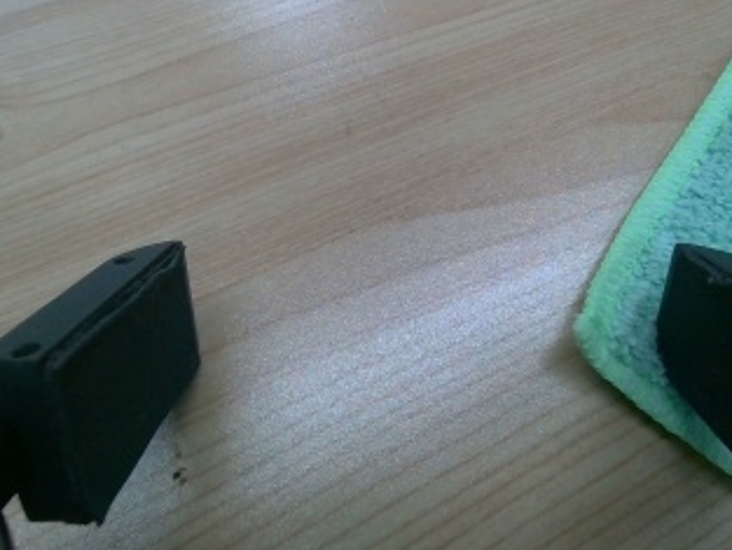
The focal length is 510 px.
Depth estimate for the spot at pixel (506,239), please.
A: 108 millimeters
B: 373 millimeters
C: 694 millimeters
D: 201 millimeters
A
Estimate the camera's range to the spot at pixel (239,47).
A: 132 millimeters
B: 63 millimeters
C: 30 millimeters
A
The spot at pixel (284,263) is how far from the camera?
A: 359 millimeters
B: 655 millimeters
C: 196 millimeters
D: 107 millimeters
D
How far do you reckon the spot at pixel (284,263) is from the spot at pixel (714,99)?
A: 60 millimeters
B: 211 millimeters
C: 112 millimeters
C
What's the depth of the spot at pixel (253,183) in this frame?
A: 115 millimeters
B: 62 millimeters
A
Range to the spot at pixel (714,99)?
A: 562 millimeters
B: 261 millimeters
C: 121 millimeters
C
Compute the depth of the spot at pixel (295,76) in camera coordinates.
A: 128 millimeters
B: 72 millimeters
A
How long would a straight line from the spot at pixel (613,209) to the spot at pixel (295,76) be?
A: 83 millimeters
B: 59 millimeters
A
